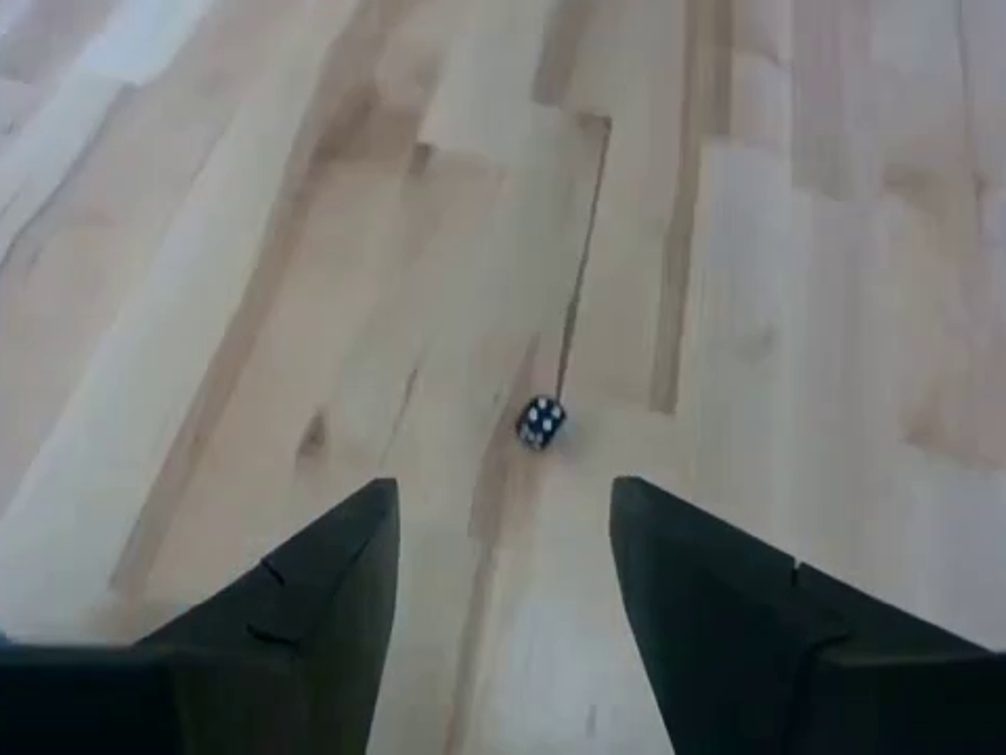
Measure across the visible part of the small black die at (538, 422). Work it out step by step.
Physical size ≈ 2.0 cm
Opposite edges: (524, 444), (555, 398)
Size in the image = √((555 − 524)² + (444 − 398)²) = 55 px
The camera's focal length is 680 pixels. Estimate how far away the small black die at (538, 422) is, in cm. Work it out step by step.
Depth = focal length × physical size ÷ size in the image = 680 × 2.0 ÷ 55 = 24.7 cm
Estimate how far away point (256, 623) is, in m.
0.061
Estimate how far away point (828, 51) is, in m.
0.364
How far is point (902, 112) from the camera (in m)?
0.344
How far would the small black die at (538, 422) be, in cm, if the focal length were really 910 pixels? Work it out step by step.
Depth = focal length × physical size ÷ size in the image = 910 × 2.0 ÷ 55 = 33.1 cm
